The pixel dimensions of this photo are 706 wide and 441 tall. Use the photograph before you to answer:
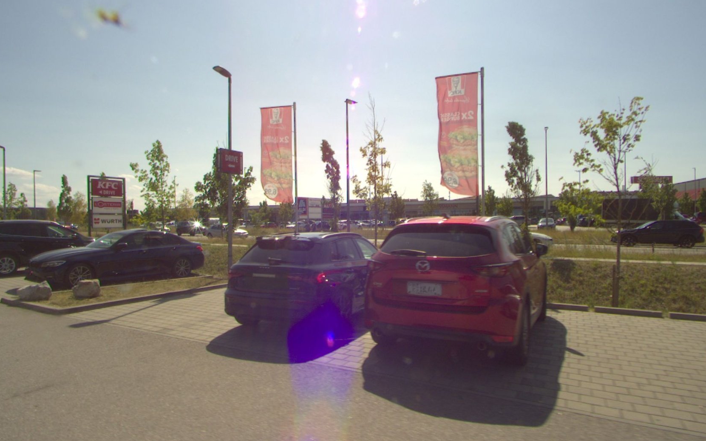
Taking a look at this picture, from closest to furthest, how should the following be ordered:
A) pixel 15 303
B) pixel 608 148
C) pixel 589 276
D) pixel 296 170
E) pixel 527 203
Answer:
pixel 15 303 → pixel 608 148 → pixel 589 276 → pixel 296 170 → pixel 527 203

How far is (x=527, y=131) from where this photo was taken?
20.7 meters

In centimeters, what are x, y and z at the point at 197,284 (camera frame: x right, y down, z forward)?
(-400, 158, 1050)

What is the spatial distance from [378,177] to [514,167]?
31.6ft

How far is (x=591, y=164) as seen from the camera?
455 inches

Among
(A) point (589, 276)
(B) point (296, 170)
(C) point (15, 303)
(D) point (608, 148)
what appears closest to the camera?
(C) point (15, 303)

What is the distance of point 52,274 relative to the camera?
9685 millimetres

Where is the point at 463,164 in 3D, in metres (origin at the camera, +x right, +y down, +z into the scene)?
(3.70, -1.82, 14.20)

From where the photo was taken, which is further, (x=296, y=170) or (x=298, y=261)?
(x=296, y=170)

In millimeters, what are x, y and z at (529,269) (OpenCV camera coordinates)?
(2040, 552, 4926)

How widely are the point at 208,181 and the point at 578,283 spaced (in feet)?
47.1

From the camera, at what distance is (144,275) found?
11.5 m

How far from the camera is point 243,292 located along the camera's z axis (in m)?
5.79

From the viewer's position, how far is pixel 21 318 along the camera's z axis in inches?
265

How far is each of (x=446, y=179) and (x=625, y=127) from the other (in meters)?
5.03

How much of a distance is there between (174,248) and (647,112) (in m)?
13.5

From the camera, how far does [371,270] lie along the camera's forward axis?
489cm

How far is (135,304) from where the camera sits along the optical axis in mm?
8165

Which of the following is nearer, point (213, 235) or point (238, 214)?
point (238, 214)

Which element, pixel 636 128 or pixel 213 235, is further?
pixel 213 235

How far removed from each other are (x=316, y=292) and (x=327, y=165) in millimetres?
20822

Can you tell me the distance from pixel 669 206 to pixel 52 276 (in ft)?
155

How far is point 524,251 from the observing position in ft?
18.4
